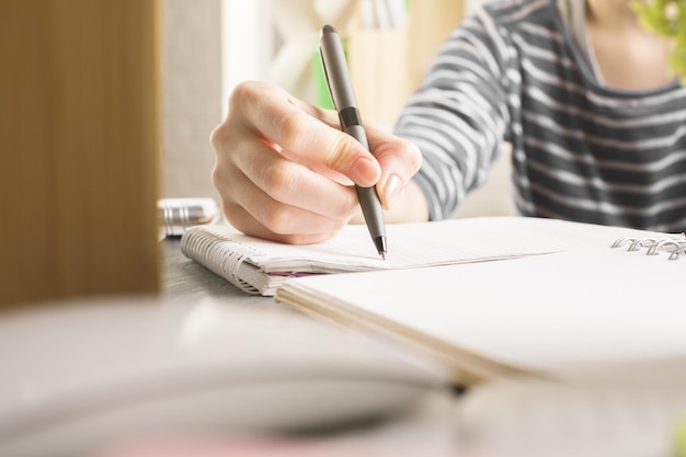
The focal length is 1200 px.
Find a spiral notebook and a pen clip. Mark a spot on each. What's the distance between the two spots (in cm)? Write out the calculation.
Spiral notebook: pixel (401, 249), depth ≈ 63.0 cm
Pen clip: pixel (327, 77), depth ≈ 68.5 cm
Gap in the image plane ≈ 10.5 cm
Depth gap = 68.5 − 63.0 = 5.5 cm
Distance = √(gap in the image plane² + depth gap²) = √(10.5² + 5.5²) = 11.9 cm
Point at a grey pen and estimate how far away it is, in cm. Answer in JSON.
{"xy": [352, 126], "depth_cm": 66.9}
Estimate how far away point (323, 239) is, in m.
0.67
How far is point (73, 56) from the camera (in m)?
0.43
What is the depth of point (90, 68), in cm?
43.6
